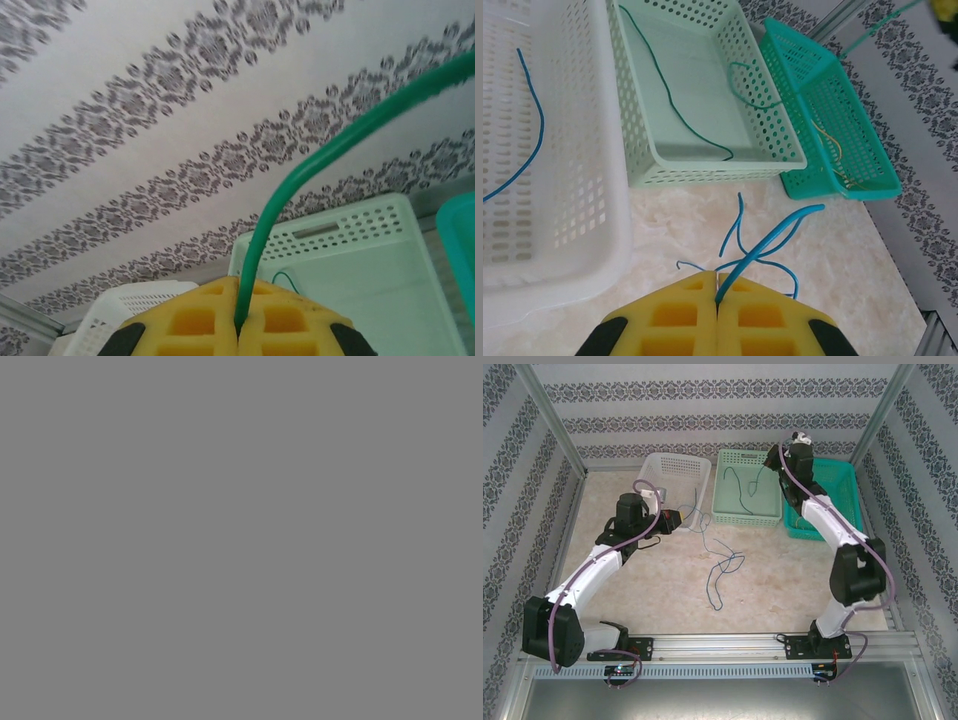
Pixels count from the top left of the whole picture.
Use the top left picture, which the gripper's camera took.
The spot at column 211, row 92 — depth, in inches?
13.2 in
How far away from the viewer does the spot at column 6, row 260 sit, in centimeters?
58.4 cm
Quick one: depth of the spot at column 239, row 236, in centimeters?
46.7 cm
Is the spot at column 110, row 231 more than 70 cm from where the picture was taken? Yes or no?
no
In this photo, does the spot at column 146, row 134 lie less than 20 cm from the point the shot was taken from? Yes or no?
no
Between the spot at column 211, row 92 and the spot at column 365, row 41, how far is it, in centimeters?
16.8 cm
